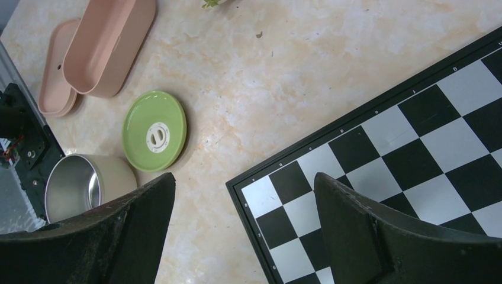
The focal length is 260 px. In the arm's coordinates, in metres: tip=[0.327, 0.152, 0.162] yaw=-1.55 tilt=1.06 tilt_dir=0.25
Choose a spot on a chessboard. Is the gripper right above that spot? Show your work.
Chessboard: pixel (412, 149)
Where the gripper would land: (293, 179)
Error right in the picture ≈ 0.110 m
Error up in the picture ≈ 0.026 m
Picture right, in the arm's axes = (cos(yaw), sin(yaw)) = (cos(-1.55), sin(-1.55)) = (0.021, -1.000)
Picture up, in the arm's axes = (-sin(yaw), cos(yaw)) = (1.000, 0.021)
Move = error right × picture right + error up × picture up = 0.110 × (0.021, -1.000) + 0.026 × (1.000, 0.021) = (0.028, -0.109) m
Goal = tip + move = (0.327, 0.152) + (0.028, -0.109) = (0.355, 0.043) m
Distance to move = √(0.028² + (-0.109)²) = 0.113 m
Lined up (within 0.02 m)? 0.113 ≥ 0.02, so no
